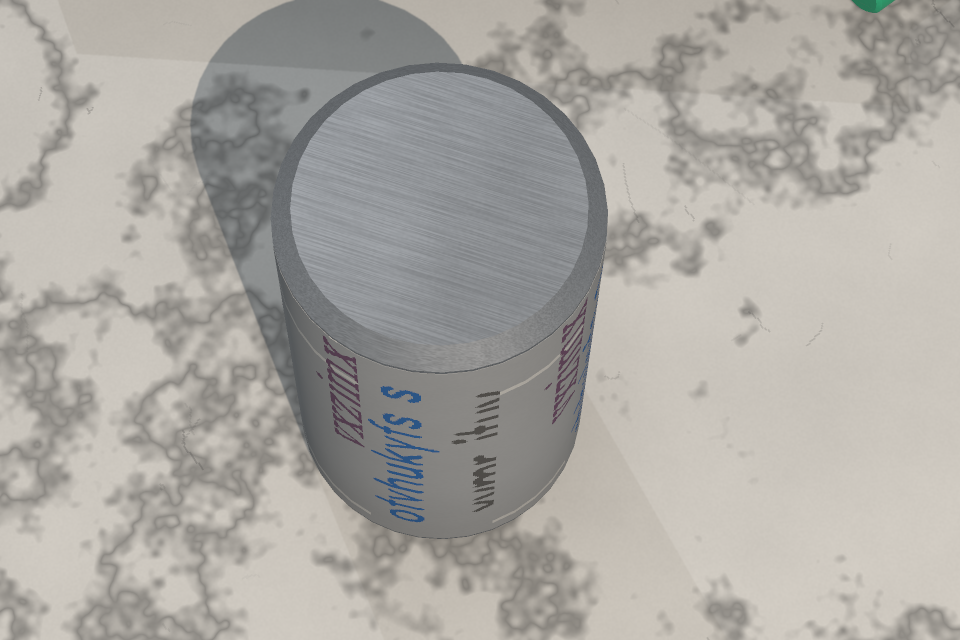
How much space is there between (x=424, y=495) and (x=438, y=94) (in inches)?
4.00

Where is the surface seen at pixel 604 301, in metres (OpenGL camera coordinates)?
(0.030, 0.004, -0.621)

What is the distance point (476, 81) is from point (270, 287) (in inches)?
5.18

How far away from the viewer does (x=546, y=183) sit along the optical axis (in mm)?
499

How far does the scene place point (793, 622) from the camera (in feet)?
1.946

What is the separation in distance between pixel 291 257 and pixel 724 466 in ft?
0.505

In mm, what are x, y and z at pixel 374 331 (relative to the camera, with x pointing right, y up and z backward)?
(-20, -2, -487)

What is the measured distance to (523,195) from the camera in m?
0.498

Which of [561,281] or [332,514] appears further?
[332,514]

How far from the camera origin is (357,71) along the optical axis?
0.643 metres

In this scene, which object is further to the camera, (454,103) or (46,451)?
(46,451)

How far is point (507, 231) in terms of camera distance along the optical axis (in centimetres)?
49.5

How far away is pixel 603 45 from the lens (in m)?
0.646

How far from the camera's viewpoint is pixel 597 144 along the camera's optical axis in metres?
0.636

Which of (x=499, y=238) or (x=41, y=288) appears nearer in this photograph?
(x=499, y=238)

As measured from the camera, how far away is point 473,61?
25.37 inches

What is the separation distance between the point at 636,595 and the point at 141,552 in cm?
11.6
